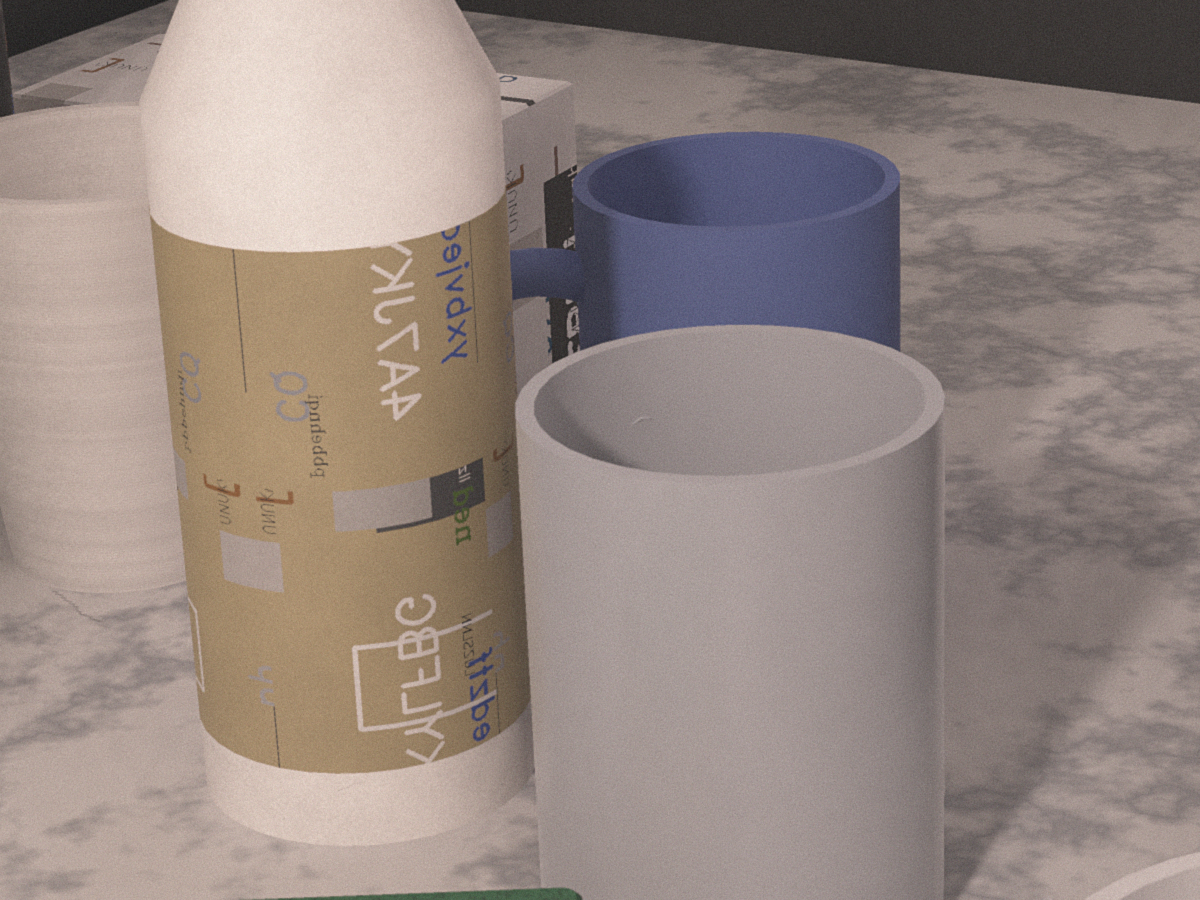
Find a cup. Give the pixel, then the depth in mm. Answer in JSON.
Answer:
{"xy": [83, 356], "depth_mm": 654}

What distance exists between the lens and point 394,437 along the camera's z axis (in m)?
0.55

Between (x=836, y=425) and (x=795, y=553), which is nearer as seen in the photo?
(x=795, y=553)

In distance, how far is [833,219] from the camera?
610 mm

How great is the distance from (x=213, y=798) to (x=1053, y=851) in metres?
0.16

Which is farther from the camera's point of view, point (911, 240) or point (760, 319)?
point (911, 240)

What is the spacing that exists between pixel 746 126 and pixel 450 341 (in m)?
0.45

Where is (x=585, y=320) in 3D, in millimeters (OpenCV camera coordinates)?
(-3, -26, 637)

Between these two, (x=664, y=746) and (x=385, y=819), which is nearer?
(x=664, y=746)

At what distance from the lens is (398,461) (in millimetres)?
548

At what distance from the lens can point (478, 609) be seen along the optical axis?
0.57m

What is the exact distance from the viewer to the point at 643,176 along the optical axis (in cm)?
66.1

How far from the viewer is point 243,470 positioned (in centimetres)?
55.1

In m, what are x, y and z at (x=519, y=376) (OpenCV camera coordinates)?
(-0.020, -0.018, 0.774)

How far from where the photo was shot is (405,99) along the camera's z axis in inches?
20.83

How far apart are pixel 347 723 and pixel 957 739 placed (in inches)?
4.75

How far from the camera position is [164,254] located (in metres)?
0.55
